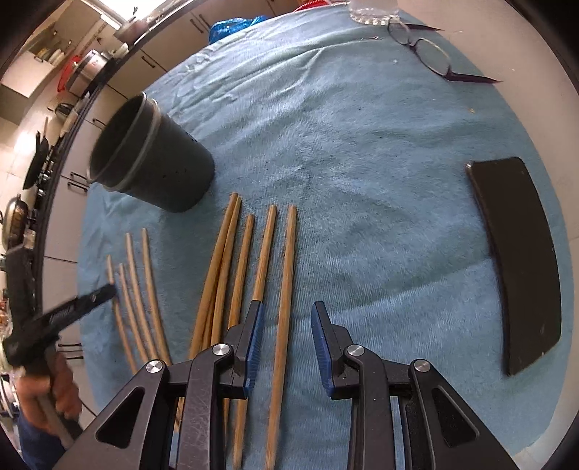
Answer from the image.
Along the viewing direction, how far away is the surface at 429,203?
13 cm
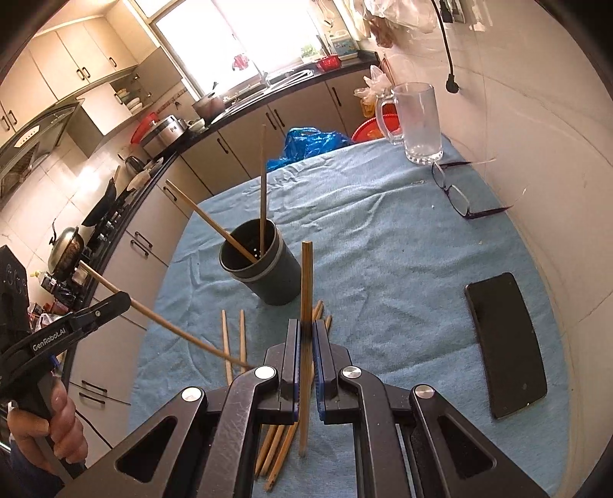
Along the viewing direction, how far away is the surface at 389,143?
46 cm
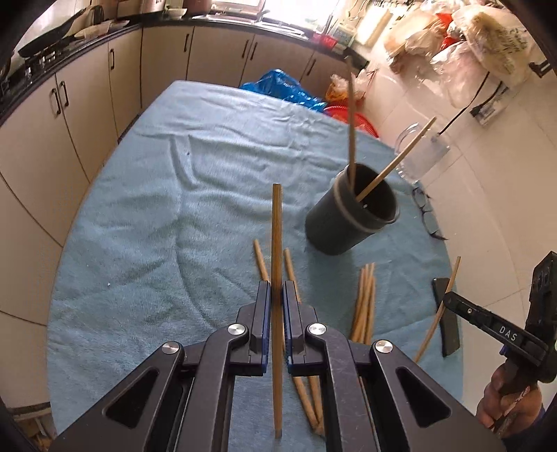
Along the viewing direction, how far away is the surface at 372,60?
90 cm
